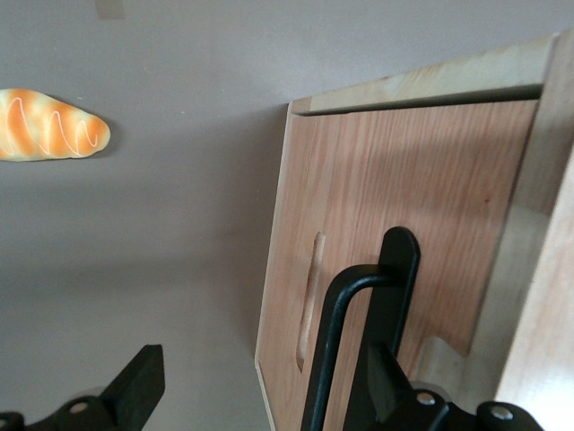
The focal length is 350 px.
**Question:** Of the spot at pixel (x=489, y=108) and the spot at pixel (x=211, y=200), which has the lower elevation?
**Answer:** The spot at pixel (x=211, y=200).

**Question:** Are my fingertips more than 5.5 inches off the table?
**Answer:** Yes.

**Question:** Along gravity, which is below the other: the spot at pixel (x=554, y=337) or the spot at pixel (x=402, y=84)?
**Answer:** The spot at pixel (x=402, y=84).

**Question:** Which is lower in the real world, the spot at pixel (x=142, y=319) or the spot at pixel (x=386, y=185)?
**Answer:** The spot at pixel (x=142, y=319).

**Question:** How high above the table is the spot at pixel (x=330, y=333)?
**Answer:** About 10.4 inches.

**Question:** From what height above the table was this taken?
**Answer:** About 15.7 inches.

